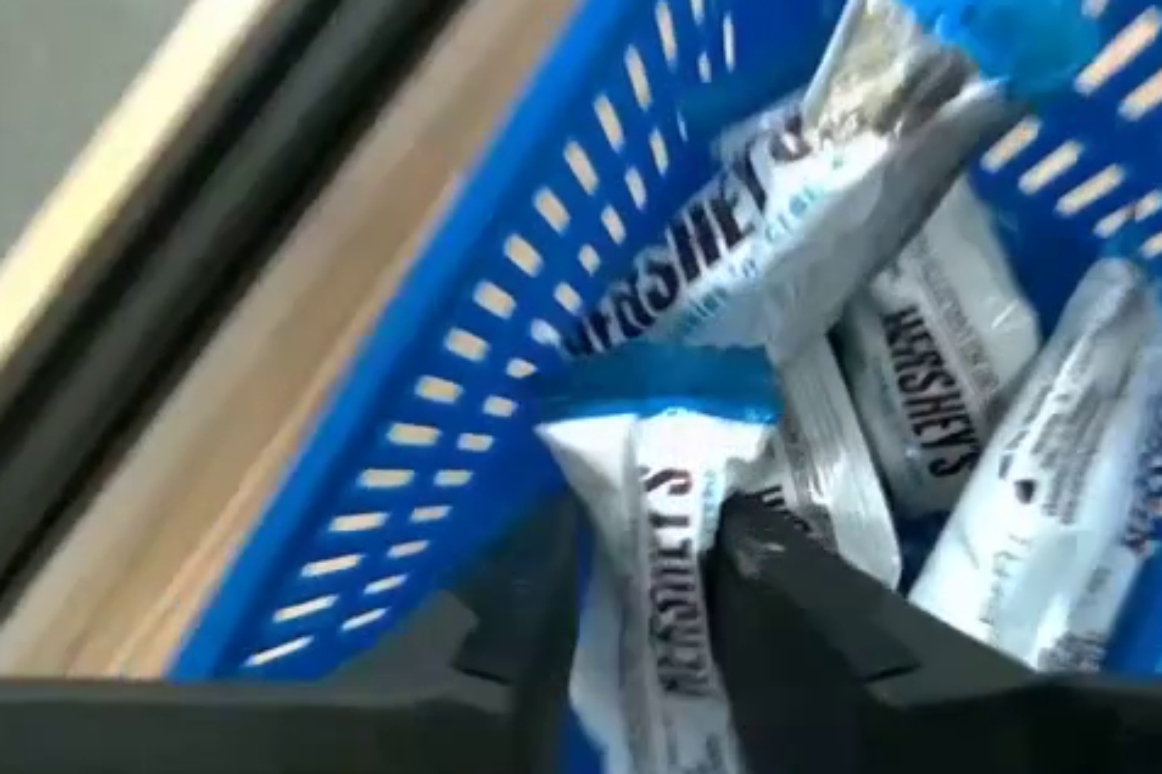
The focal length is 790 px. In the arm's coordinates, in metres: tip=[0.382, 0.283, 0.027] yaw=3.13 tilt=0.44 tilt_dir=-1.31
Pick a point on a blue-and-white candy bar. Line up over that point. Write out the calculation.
Blue-and-white candy bar: pixel (661, 553)
Where the gripper would land: (647, 528)
Offset right in the image: about 0.002 m
Offset up in the image: about -0.001 m
Image right, in the arm's axes = (cos(yaw), sin(yaw)) = (cos(3.13), sin(3.13)) = (-1.000, 0.012)
Image up, in the arm's axes = (-sin(yaw), cos(yaw)) = (-0.012, -1.000)
Move = offset right * image right + offset up * image up = 0.002 * (-1.000, 0.012) + (-0.001) * (-0.012, -1.000) = (-0.002, 0.001) m
New position = tip + move = (0.382, 0.283) + (-0.002, 0.001) = (0.380, 0.284) m
Distance to move = sqrt((-0.002)^2 + 0.001^2) = 0.002 m
Lined up before the move (within 0.02 m)? 0.002 < 0.02, so yes
